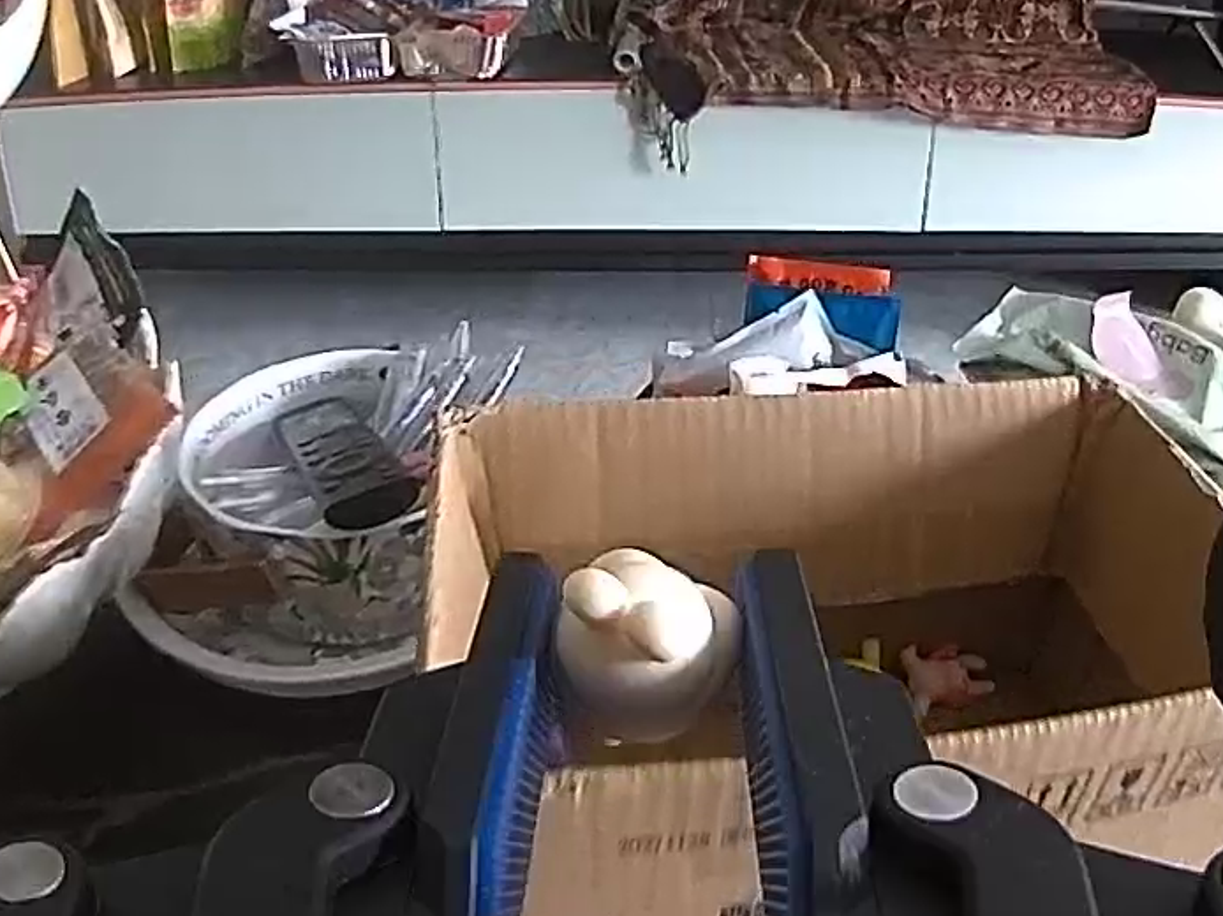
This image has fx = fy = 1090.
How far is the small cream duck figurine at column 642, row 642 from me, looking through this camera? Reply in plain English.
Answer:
The small cream duck figurine at column 642, row 642 sits about 99mm away.
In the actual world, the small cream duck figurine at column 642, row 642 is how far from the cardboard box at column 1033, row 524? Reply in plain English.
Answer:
roughly 301mm
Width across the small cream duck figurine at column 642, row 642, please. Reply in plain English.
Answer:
Something like 17mm.
